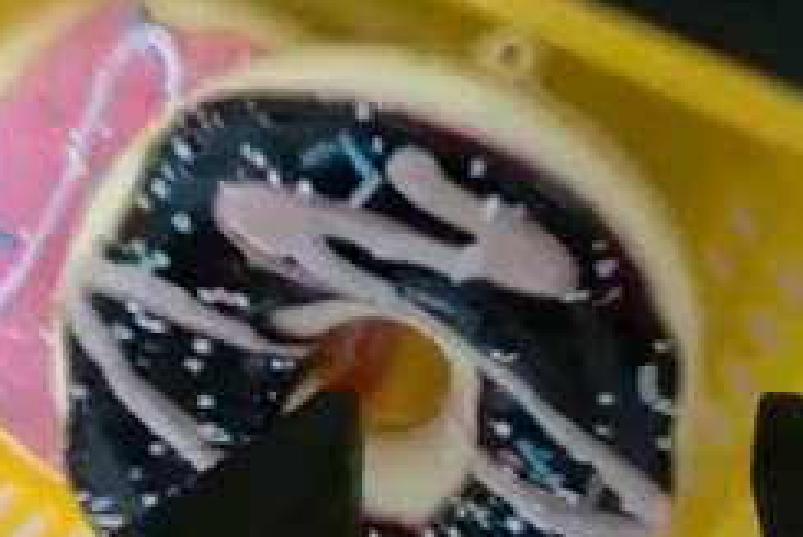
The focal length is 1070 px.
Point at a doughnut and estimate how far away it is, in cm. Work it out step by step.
Position in the image: (363, 209)
Edges: (106, 186), (669, 520)
Size in the image = √((669 − 106)² + (520 − 186)²) = 655 px
Real size ≈ 7.4 cm
Distance from the camera = focal length × real size / size in the image = 1070 × 7.4 / 655 = 12.1 cm
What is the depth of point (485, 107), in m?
0.112
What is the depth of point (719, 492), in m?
0.125
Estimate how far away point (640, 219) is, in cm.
11.3
